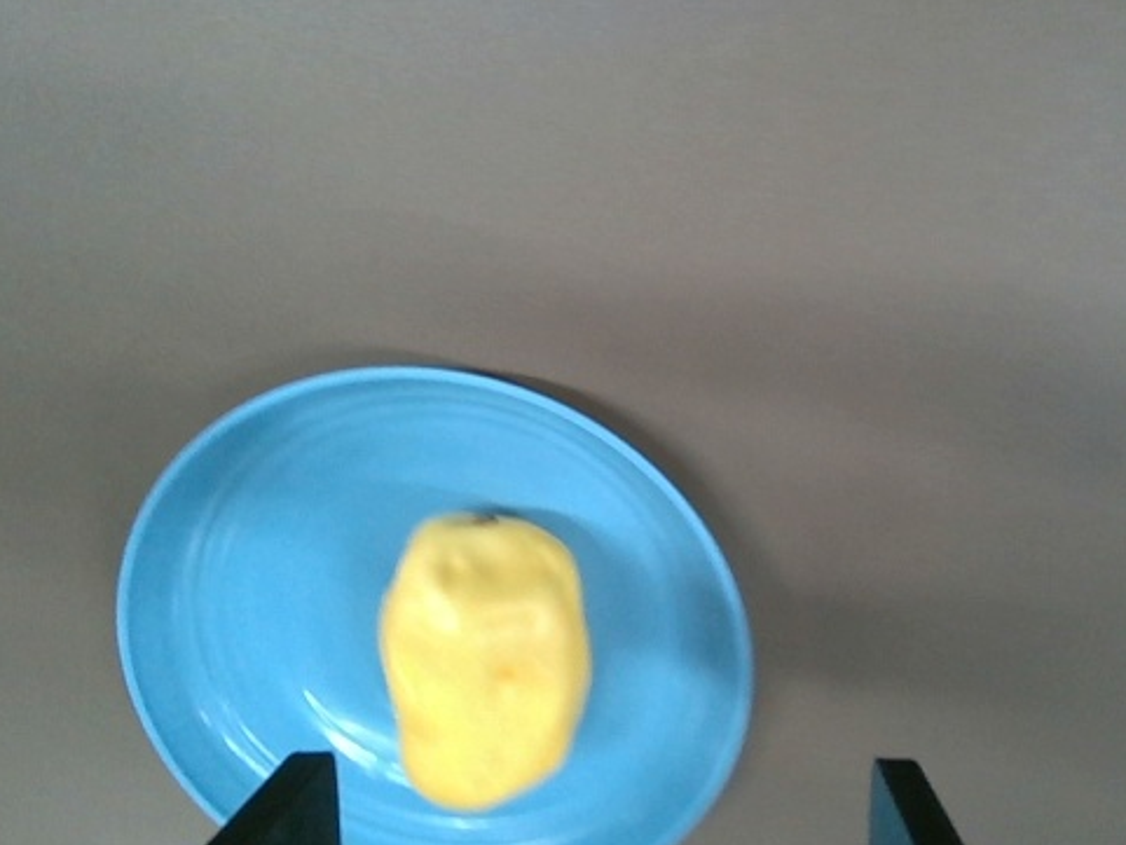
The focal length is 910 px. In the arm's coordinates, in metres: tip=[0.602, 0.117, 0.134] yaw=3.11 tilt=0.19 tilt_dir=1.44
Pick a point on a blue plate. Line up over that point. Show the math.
Blue plate: at (270, 537)
Going straight down, the gripper lands at: (641, 519)
Gap right in the picture ≈ -0.119 m
Gap up in the picture ≈ -0.007 m
Picture right, in the arm's axes = (cos(yaw), sin(yaw)) = (cos(3.11), sin(3.11)) = (-1.000, 0.032)
Picture up, in the arm's axes = (-sin(yaw), cos(yaw)) = (-0.032, -1.000)
Move = gap right × picture right + gap up × picture up = -0.119 × (-1.000, 0.032) + (-0.007) × (-0.032, -1.000) = (0.119, 0.003) m
Target = tip + move = (0.602, 0.117) + (0.119, 0.003) = (0.721, 0.120) m
Distance to move = √(0.119² + 0.003²) = 0.119 m
Already lined up (within 0.02 m)? 0.119 ≥ 0.02, so no
